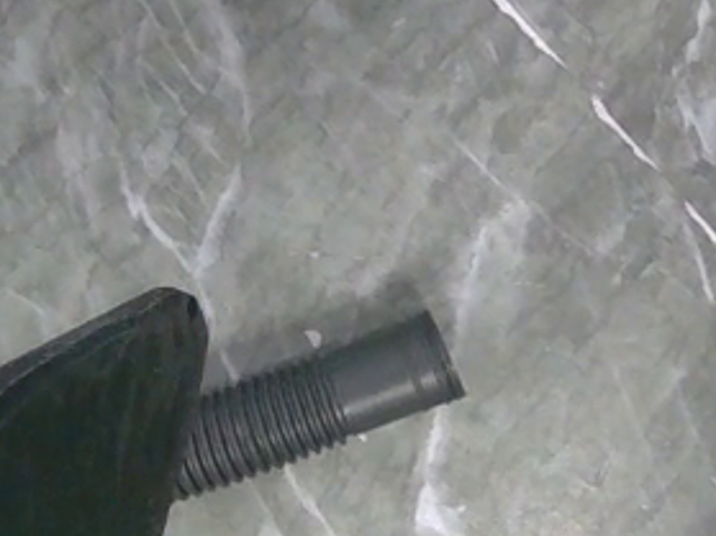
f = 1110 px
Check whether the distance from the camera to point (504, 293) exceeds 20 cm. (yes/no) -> yes
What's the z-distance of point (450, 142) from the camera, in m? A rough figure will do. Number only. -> 0.30
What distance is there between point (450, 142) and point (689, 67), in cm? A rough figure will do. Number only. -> 7
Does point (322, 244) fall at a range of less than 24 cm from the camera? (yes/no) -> no
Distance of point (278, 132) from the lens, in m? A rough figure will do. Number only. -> 0.30
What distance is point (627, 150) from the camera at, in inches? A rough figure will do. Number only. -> 12
